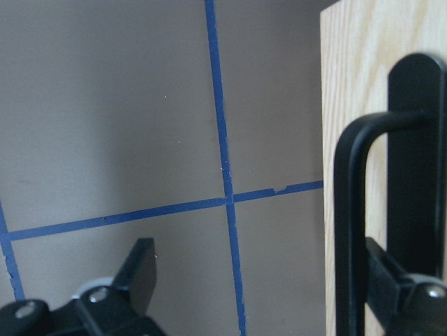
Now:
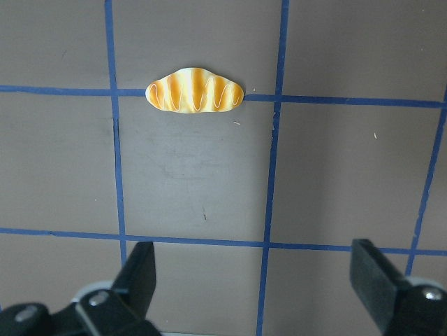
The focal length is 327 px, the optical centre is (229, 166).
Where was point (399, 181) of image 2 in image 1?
[203, 300]
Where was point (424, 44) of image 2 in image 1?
[180, 136]
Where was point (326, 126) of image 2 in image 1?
[85, 257]
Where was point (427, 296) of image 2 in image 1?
on the gripper
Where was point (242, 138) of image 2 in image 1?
out of view
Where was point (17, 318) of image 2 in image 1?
on the gripper
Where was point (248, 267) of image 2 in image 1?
out of view
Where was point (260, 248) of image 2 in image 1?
out of view
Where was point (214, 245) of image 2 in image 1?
out of view
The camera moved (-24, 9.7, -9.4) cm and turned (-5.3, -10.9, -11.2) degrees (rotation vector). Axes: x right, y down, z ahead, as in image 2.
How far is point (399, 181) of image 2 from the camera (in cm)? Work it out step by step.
Match in image 1: (203, 300)
Lens distortion: small
Corrected for the turn = (203, 300) rotated by (5.3, 10.9, 11.2) degrees = (243, 264)
Disparity in x = 243 - 399 = -156 px
Pixels from centre = 243 - 229 = 14 px
Depth = (focal length * move right - pixels from centre * move ahead) / disparity = (327 * (-24) - 14 * (-9.4)) / (-156) = (-7848 - (-131.6)) / (-156) = -7716.4 / (-156) = 49.5 cm
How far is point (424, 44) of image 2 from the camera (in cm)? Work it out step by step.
Match in image 1: (180, 136)
Lens distortion: small
Corrected for the turn = (180, 136) rotated by (5.3, 10.9, 11.2) degrees = (252, 103)
Disparity in x = 252 - 424 = -172 px
Pixels from centre = 252 - 229 = 23 px
Depth = (focal length * move right - pixels from centre * move ahead) / disparity = (327 * (-24) - 23 * (-9.4)) / (-172) = (-7848 - (-216.2)) / (-172) = -7631.8 / (-172) = 44.4 cm
